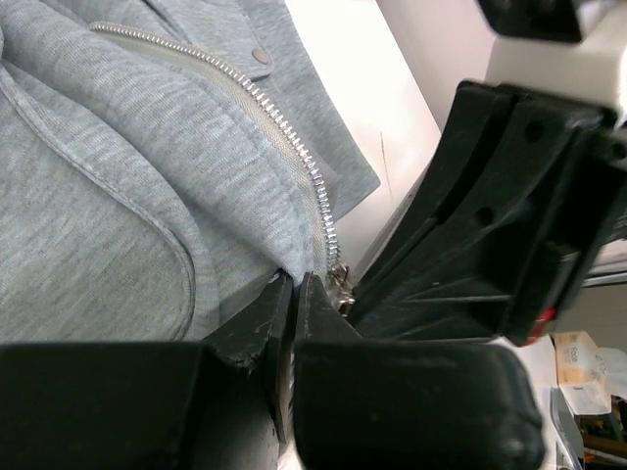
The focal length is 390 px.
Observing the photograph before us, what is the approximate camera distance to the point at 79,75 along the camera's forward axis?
6.29 inches

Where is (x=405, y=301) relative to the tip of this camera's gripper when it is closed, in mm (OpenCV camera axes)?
(43, 8, 4)

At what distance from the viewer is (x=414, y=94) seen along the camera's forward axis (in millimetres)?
636

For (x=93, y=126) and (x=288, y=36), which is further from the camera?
(x=288, y=36)

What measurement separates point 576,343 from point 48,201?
0.919m

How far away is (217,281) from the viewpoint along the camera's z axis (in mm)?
165

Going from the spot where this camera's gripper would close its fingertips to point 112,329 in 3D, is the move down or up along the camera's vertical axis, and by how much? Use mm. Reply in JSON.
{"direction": "down", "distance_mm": 22}

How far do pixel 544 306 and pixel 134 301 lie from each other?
17.1 centimetres

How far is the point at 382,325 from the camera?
15.6 cm

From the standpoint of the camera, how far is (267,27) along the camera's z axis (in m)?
0.360

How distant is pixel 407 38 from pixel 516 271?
62.5 centimetres

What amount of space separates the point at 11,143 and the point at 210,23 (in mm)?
186

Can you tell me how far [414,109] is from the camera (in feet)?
2.020

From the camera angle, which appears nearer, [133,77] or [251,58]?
[133,77]

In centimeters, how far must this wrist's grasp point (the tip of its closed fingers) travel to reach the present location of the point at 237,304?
3.2

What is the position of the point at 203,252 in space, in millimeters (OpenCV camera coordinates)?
(-47, 6, 164)

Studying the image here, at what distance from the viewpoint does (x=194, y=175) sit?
0.157m

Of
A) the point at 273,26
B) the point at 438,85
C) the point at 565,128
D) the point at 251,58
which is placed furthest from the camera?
the point at 438,85

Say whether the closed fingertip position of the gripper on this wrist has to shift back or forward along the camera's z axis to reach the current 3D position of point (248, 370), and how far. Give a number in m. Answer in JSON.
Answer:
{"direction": "back", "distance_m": 0.096}

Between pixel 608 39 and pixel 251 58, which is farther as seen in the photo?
pixel 251 58

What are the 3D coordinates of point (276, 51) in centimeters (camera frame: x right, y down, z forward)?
(-3.5, -17.8, 36.3)

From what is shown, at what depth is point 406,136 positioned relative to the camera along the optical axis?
0.554 metres

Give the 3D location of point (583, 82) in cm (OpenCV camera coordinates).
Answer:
(9.5, -5.5, 13.4)

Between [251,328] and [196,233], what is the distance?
0.086 metres

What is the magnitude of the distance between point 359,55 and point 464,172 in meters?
0.425

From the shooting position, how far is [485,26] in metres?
0.600

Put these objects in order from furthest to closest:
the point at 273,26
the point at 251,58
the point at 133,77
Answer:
1. the point at 273,26
2. the point at 251,58
3. the point at 133,77
